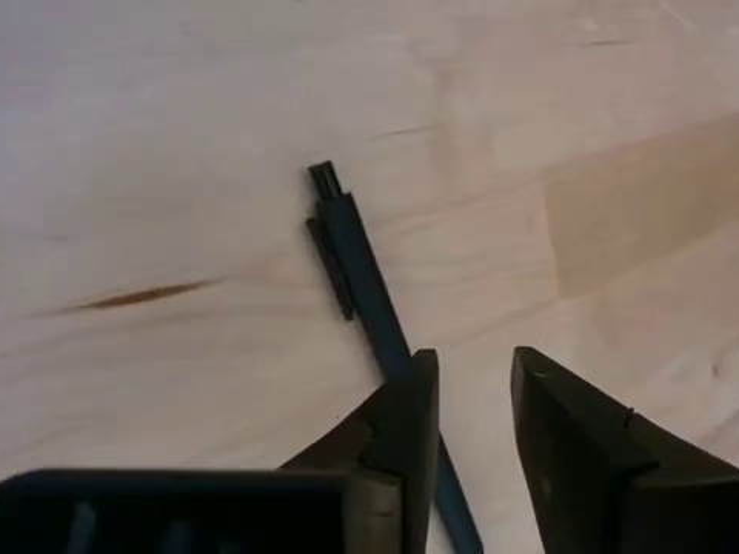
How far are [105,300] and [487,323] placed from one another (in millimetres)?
109

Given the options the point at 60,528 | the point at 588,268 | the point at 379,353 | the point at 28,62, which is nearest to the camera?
the point at 60,528

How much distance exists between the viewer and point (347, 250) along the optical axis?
135 mm

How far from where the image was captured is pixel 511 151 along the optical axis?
0.160 m

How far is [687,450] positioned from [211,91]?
121 mm

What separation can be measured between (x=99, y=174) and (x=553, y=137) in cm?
13.5

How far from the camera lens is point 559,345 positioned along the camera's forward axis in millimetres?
177

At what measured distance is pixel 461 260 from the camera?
0.156 meters

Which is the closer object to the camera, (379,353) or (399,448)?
(399,448)

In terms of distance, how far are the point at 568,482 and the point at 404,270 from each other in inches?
3.52

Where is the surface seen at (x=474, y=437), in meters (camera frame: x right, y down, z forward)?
(0.036, 0.055, 0.166)

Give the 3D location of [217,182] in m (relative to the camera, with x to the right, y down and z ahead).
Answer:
(-0.037, -0.023, 0.126)

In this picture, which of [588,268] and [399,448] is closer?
[399,448]

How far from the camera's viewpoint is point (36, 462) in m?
0.118

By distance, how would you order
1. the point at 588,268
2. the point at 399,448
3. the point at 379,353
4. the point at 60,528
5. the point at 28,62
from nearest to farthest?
the point at 60,528
the point at 399,448
the point at 28,62
the point at 379,353
the point at 588,268

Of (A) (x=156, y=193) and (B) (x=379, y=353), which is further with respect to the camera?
(B) (x=379, y=353)

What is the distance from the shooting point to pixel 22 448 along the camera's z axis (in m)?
0.116

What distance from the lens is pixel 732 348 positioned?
22.2 centimetres

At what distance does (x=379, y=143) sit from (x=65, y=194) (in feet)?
0.251

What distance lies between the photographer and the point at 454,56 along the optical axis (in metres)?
0.148

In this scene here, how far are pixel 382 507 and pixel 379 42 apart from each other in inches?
4.98

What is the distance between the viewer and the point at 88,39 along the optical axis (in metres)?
0.113

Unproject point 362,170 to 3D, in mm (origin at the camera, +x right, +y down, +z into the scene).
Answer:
(-2, -30, 140)
